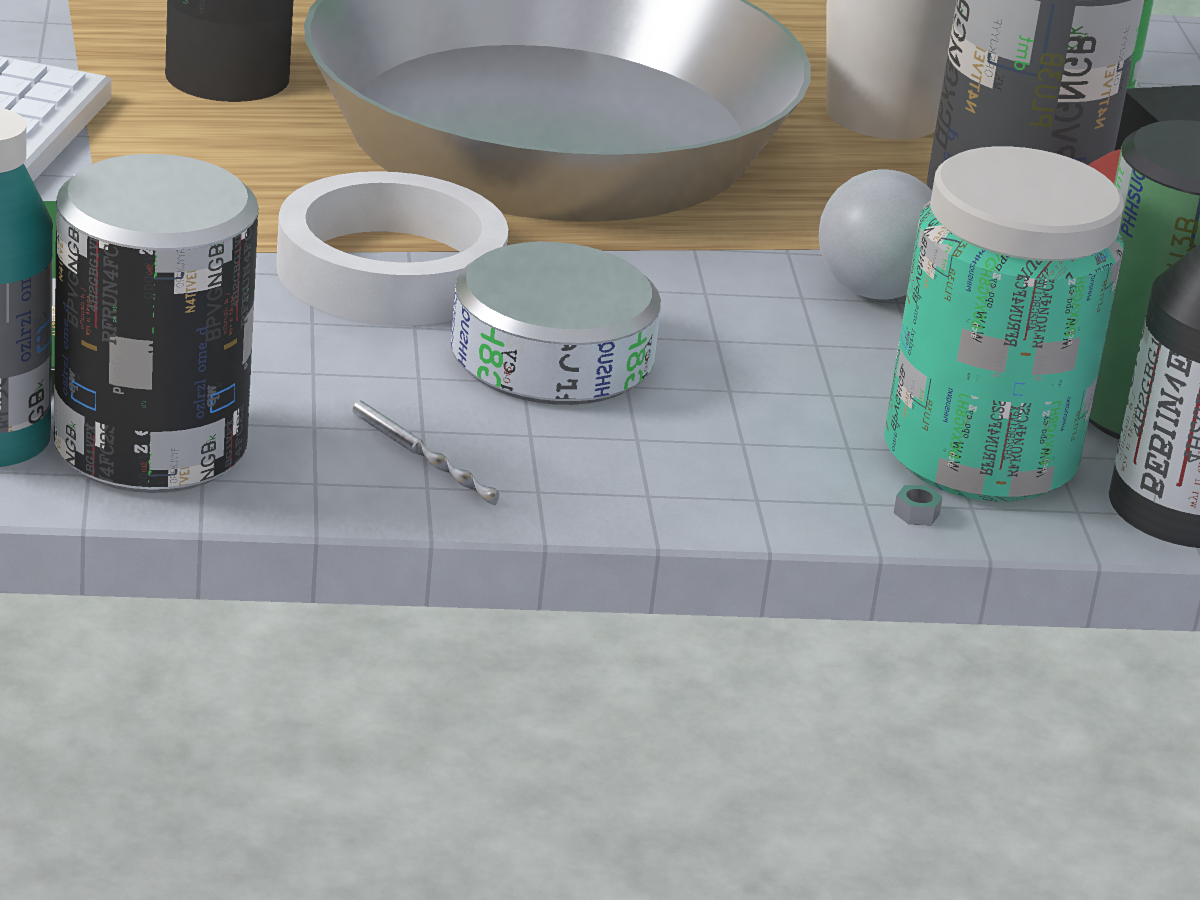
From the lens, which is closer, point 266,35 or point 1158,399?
point 1158,399

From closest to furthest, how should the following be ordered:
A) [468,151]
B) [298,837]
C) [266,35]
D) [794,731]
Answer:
[468,151]
[266,35]
[298,837]
[794,731]

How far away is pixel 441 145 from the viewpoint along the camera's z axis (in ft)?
4.55

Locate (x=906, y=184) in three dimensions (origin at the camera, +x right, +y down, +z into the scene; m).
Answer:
(0.133, -0.115, 1.352)

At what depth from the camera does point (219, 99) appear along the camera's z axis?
1.49 meters

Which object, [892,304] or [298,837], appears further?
[298,837]

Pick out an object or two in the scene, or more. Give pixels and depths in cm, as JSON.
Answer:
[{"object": "jar", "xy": [1005, 323], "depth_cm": 119.0}]

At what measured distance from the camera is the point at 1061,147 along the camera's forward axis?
1416mm

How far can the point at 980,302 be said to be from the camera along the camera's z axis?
3.903ft

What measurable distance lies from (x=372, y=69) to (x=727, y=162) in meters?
0.20

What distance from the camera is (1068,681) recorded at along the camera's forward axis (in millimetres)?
2730

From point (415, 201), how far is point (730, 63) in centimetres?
23.0

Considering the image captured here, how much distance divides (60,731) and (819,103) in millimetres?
1181

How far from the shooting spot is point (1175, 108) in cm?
147.1

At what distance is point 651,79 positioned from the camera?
1.55 metres

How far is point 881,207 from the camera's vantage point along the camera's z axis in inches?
52.89

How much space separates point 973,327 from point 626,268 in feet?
0.57

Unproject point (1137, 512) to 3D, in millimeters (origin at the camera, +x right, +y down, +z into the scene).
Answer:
(211, 25, 1227)
